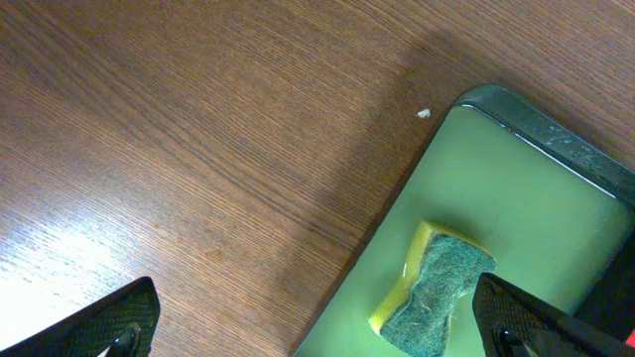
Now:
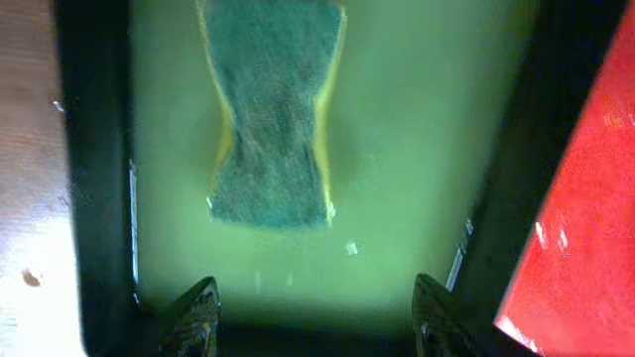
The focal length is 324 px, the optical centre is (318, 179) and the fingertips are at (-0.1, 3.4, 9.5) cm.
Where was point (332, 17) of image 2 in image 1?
[491, 263]
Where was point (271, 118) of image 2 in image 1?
[439, 298]
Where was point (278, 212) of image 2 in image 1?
[420, 350]
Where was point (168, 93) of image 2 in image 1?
[376, 252]
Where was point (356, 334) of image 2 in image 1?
out of view
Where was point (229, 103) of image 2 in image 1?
[420, 281]
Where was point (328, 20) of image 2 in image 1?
[489, 263]
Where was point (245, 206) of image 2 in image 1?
[403, 338]
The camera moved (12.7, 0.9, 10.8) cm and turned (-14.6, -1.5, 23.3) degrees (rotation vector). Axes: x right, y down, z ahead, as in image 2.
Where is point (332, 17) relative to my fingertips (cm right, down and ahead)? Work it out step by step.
Match in image 1: (491, 263)
Lens distortion: small
Corrected for the turn = (491, 263) rotated by (14.6, 1.5, -23.3) degrees = (504, 105)
Shift in x = 504 - 332 = 172 px
Pixels from centre = 504 - 318 = 186 px
Depth = (focal length * move right - pixels from centre * move ahead) / shift = (324 * 12.7 - 186 * 10.8) / 172 = (4114.8 - 2008.8) / 172 = 2106 / 172 = 12.2 cm
Right of the camera = (x - centre x) * depth / focal length = (332 - 318) * 12.2 / 324 = 0.5 cm
Down from the camera = (y - centre y) * depth / focal length = (17 - 179) * 12.2 / 324 = -6.1 cm
From the fingertips = (right, down, depth) - fingertips = (0.5, -6.1, 12.2) - (-0.1, 3.4, 9.5) = (0.6, -9.5, 2.7) cm
Would closing now pinch that exact spot? no
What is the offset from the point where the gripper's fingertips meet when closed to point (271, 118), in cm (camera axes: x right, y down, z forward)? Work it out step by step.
Match in image 1: (439, 298)
Lens distortion: small
Corrected for the turn = (439, 298) rotated by (14.6, 1.5, -23.3) degrees = (464, 157)
Shift in x = 464 - 271 = 193 px
Pixels from centre = 464 - 318 = 146 px
Depth = (focal length * move right - pixels from centre * move ahead) / shift = (324 * 12.7 - 146 * 10.8) / 193 = (4114.8 - 1576.8) / 193 = 2538 / 193 = 13.2 cm
Right of the camera = (x - centre x) * depth / focal length = (271 - 318) * 13.2 / 324 = -1.9 cm
Down from the camera = (y - centre y) * depth / focal length = (118 - 179) * 13.2 / 324 = -2.5 cm
From the fingertips = (right, down, depth) - fingertips = (-1.9, -2.5, 13.2) - (-0.1, 3.4, 9.5) = (-1.8, -5.9, 3.7) cm
Would closing now pinch that exact spot? no
